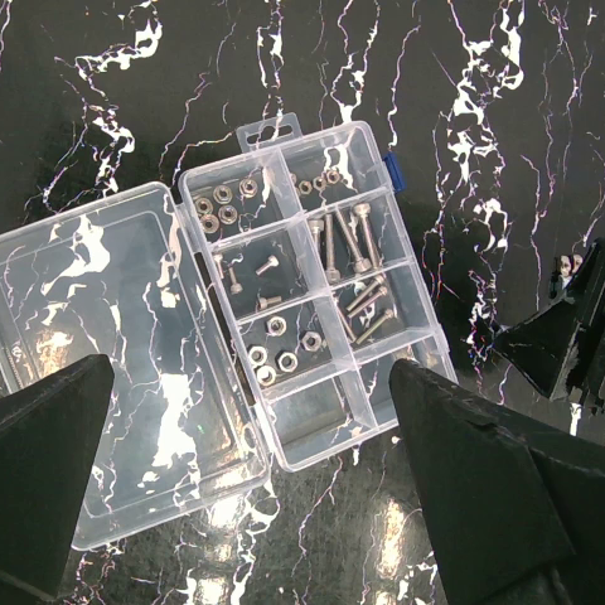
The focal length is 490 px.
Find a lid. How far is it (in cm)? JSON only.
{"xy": [100, 277], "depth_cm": 32.2}
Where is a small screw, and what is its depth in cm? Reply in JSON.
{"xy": [388, 314], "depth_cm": 36.0}
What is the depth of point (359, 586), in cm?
35.4
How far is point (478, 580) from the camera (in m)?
0.093
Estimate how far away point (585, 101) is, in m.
0.407
